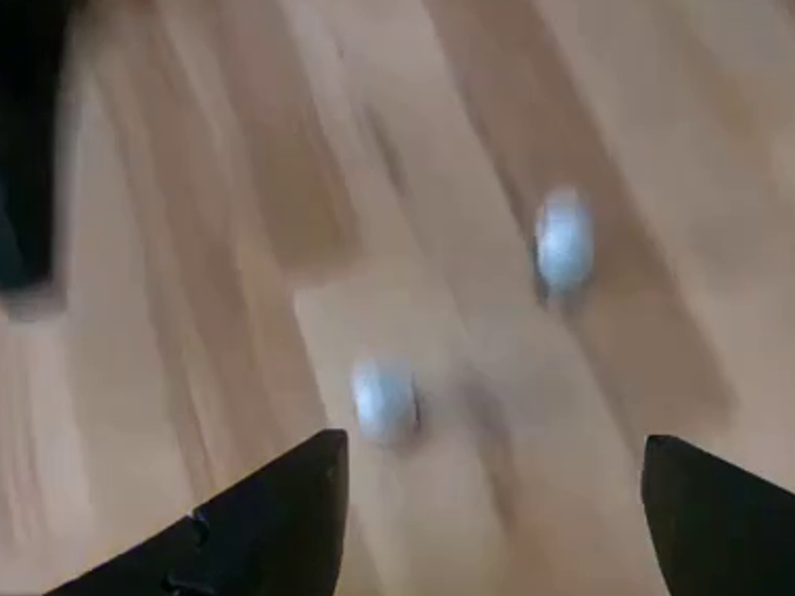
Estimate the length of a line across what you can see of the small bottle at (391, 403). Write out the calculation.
Actual span ≈ 1.9 cm
Endpoints: (356, 403), (417, 403)
Span in pixels = 417 − 356 = 61 px
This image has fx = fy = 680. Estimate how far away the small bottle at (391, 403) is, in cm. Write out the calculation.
Depth = focal length × actual span / span in pixels = 680 × 1.9 / 61 = 21.2 cm
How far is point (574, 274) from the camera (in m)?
0.223
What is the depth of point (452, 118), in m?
0.265
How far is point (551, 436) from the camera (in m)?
0.229
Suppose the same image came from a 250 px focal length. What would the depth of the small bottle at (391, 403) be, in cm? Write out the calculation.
Depth = focal length × actual span / span in pixels = 250 × 1.9 / 61 = 7.8 cm
